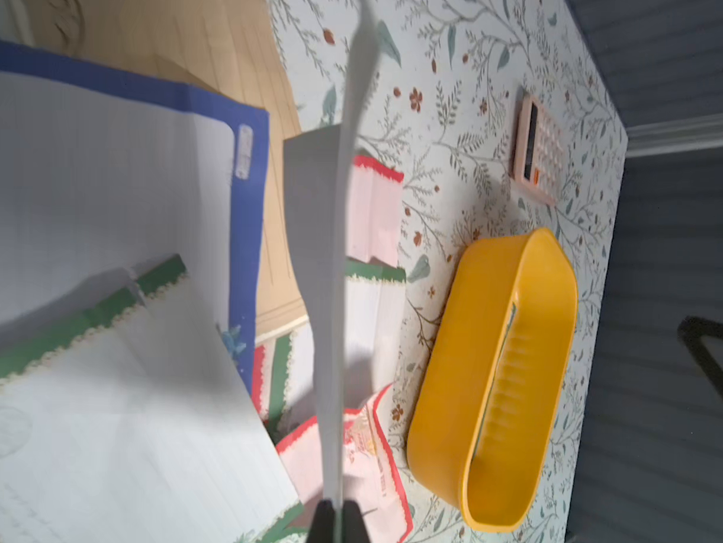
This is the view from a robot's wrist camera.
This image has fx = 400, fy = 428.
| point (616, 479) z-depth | 74.4 centimeters |
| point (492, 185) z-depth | 41.9 centimeters |
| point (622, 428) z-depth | 75.7 centimeters |
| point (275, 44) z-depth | 22.5 centimeters |
